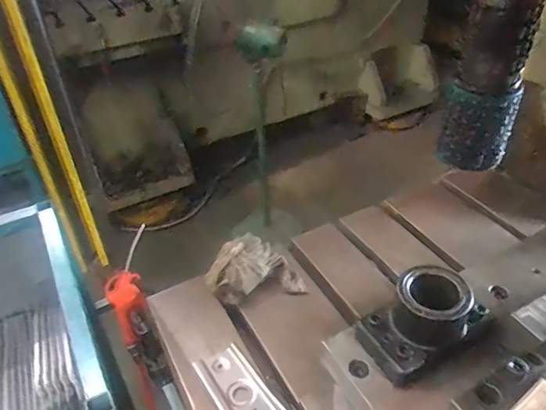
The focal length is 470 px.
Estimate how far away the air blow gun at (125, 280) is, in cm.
87.9
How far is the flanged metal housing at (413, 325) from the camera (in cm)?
48.2
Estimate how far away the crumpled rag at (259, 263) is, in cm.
87.7
